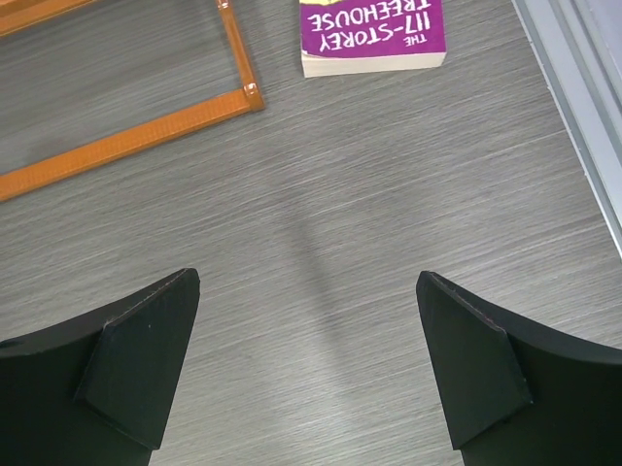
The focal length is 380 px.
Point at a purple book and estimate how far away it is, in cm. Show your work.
Pixel: (337, 28)
Edges: (301, 29), (443, 29)
Size in pixels = 443 - 301 = 142 px
Real size ≈ 12.6 cm
Depth = focal length * real size / size in pixels = 380 * 12.6 / 142 = 33.7 cm
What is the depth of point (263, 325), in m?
0.34
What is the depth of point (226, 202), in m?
0.35
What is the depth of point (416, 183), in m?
0.34
